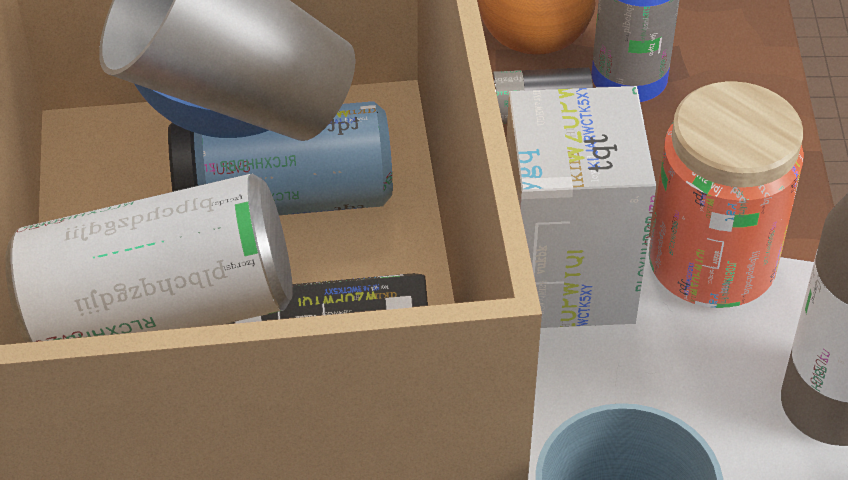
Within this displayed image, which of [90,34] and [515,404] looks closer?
[515,404]

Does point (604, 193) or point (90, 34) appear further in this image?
point (90, 34)

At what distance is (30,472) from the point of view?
0.782 m

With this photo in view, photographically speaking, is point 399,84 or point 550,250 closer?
point 550,250

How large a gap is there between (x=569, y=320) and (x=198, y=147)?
23.6 centimetres

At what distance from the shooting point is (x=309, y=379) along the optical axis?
29.71 inches

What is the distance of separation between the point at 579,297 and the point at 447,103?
134 millimetres

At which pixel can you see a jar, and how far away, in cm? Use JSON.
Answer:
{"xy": [296, 166], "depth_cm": 102.2}

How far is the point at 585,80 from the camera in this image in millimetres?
1104

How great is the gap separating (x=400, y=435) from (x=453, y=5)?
226mm

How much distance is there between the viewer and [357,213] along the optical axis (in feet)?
3.502

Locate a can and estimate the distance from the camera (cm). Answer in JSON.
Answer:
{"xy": [152, 264], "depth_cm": 80.2}

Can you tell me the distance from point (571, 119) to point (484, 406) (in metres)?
0.228

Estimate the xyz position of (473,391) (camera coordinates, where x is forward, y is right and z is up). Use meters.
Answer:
(0.775, 0.022, -0.066)

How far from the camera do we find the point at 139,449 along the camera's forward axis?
30.65 inches

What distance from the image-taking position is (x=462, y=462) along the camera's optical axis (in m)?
0.817

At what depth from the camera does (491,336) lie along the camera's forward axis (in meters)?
0.747

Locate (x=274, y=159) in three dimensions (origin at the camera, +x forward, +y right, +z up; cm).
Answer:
(102.0, -8.6, 4.6)

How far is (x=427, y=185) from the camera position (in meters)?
1.083
